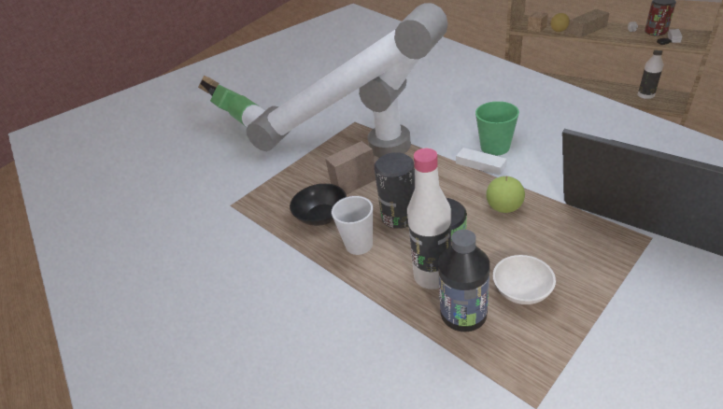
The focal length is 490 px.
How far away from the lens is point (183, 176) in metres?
1.079

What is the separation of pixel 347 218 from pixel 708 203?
0.520 metres

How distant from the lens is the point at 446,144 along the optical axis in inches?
40.83

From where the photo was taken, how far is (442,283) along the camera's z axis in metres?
0.647

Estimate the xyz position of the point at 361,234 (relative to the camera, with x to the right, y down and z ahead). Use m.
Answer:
(-0.001, 0.049, 0.791)

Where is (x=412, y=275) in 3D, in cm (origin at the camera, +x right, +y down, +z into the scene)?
(8.1, 11.2, 77.8)

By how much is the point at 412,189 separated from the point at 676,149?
1.727 feet

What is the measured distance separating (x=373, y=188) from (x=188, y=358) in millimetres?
447

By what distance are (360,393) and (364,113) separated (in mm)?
713

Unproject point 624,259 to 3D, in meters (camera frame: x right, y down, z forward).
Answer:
(0.401, 0.083, 0.745)

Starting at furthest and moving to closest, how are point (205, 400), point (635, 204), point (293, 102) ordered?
1. point (293, 102)
2. point (635, 204)
3. point (205, 400)

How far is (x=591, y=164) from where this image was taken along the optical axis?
0.719 meters

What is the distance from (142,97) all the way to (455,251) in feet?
3.770

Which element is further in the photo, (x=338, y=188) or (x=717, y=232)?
(x=338, y=188)

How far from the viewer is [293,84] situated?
53.00 inches

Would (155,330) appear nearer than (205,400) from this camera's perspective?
No

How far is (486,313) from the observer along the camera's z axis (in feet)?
2.244

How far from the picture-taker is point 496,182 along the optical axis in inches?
32.80

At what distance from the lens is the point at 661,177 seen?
65.7 cm

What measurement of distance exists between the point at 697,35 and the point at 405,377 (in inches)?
67.86

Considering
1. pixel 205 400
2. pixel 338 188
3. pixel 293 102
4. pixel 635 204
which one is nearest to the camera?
pixel 205 400

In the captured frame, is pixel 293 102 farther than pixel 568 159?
Yes

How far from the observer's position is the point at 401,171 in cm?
78.5
